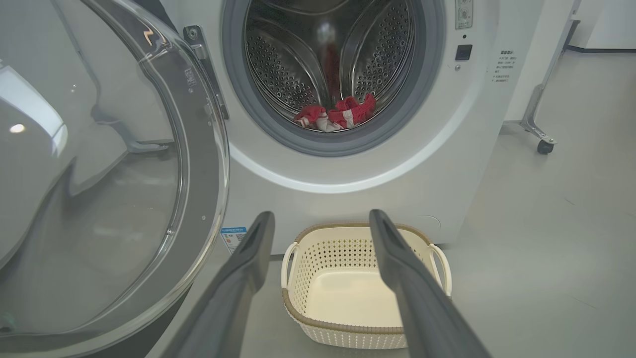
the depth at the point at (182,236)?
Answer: ~28.5 cm
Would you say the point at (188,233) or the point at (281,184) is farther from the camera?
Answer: the point at (281,184)
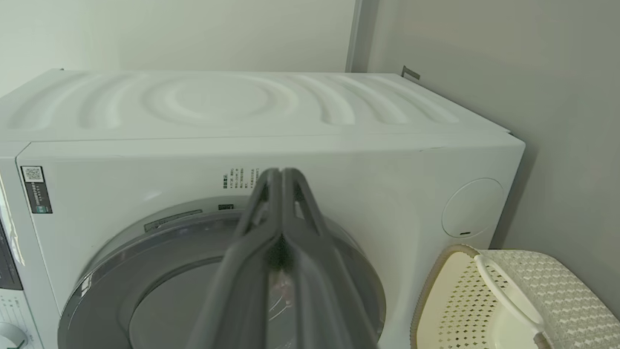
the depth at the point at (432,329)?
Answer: ~61.2 cm
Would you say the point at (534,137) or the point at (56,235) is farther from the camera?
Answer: the point at (534,137)
